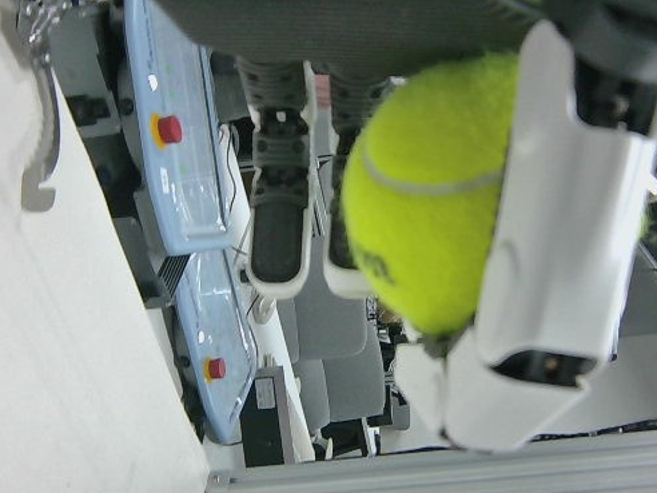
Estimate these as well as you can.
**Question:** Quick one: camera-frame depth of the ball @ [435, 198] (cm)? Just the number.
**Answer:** 9.9

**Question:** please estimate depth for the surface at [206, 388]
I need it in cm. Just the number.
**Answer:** 83.9

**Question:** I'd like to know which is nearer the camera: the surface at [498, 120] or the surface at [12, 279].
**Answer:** surface at [498, 120]

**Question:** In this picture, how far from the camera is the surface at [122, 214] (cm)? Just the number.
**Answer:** 63.5

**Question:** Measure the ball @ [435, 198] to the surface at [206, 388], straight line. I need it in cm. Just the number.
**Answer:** 78.6

